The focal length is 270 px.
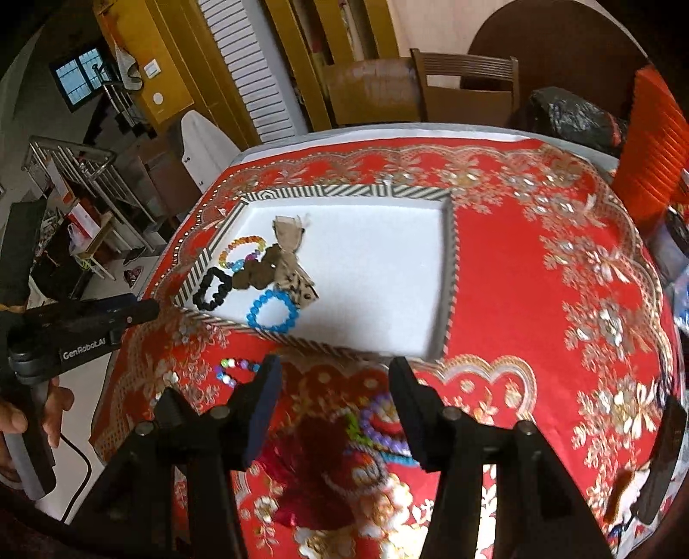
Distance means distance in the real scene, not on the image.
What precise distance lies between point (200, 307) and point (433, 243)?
31.3 centimetres

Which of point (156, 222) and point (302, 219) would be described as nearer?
point (302, 219)

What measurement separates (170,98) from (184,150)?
36.7 cm

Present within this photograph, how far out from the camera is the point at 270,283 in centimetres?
32.5

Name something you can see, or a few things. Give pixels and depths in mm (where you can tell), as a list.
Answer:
- multicolour bead bracelet [235, 370]
- dark red scrunchie [319, 473]: 188 mm
- purple bead bracelet [379, 417]

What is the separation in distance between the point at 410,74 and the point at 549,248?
83.7 cm

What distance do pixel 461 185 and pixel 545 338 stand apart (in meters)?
0.264

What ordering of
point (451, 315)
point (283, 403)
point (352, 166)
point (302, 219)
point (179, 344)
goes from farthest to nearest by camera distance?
point (352, 166) > point (302, 219) > point (179, 344) > point (283, 403) > point (451, 315)

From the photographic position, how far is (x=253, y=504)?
0.187 m

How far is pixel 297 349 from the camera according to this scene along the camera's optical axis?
27.2 cm

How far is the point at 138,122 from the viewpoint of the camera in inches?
88.34

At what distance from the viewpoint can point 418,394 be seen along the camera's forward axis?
0.088 meters

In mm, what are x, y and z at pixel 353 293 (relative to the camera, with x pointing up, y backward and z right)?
(1, -291, 23)

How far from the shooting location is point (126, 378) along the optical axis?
1.016 feet

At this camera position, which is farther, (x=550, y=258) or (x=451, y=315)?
(x=550, y=258)

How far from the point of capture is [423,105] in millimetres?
727

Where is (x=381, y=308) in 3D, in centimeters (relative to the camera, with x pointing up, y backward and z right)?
(-1.6, -27.2, 5.1)

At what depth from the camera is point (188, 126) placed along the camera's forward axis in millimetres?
742
